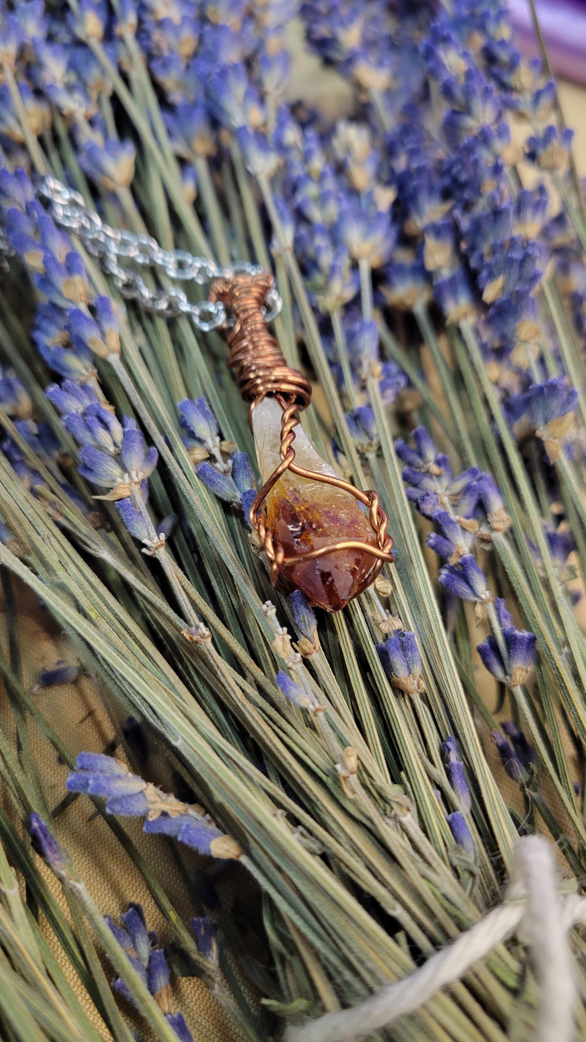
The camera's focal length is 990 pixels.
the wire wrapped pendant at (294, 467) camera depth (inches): 4
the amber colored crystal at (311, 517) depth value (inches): 4
